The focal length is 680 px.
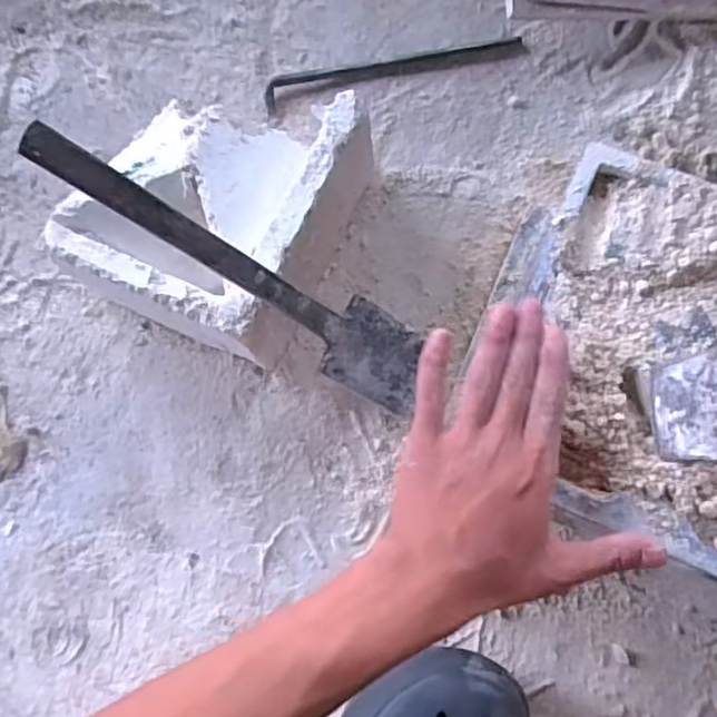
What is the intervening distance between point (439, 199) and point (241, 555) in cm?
33.2

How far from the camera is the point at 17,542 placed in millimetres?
529

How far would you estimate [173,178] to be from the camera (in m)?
0.492

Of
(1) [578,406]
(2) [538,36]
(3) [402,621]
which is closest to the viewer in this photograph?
(3) [402,621]

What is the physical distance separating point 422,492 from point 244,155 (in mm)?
296

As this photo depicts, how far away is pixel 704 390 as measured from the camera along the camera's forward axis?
0.334m

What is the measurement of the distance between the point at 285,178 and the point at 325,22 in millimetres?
193

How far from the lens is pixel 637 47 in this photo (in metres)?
0.597

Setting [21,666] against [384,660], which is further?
[21,666]

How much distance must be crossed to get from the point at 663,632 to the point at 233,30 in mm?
619

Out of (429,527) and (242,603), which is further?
(242,603)

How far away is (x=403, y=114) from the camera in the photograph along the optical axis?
1.943 feet

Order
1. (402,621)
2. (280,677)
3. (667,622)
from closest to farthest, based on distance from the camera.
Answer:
1. (280,677)
2. (402,621)
3. (667,622)

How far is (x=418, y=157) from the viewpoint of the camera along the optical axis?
58.6cm

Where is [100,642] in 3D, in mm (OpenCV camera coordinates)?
(-193, 213, 507)

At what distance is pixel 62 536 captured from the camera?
0.527 m

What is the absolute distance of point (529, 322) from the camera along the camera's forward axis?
0.396 metres

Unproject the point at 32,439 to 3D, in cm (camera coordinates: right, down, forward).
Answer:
(-26.4, 6.5, 54.9)

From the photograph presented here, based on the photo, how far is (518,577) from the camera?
1.159 ft

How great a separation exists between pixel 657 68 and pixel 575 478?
0.392 m

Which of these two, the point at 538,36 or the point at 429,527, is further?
the point at 538,36

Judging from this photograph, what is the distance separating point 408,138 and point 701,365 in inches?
13.54

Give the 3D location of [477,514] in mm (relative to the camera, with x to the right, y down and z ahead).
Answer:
(61, 81, 350)
